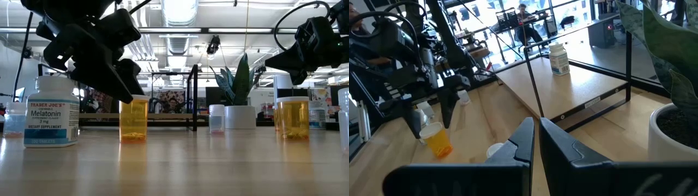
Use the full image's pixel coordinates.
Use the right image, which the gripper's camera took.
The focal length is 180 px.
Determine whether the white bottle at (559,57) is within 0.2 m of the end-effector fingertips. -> No.
